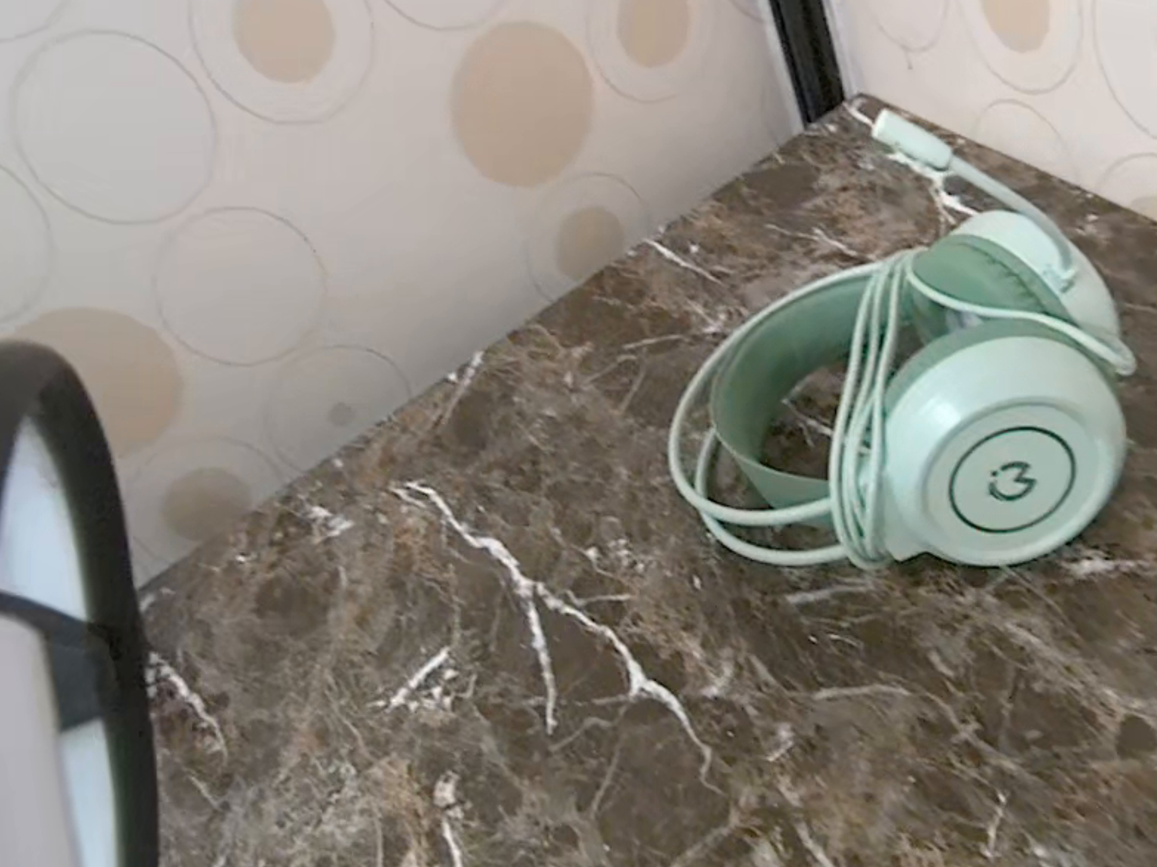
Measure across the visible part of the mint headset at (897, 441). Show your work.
Actual size ≈ 18.3 cm
Edge pixels: (810, 564), (1052, 224)
Size in the image = sqrt((1052 - 810)^2 + (564 - 224)^2) = 417 px
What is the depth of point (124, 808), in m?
0.193
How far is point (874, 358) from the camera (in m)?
0.455
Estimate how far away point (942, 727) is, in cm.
40.7
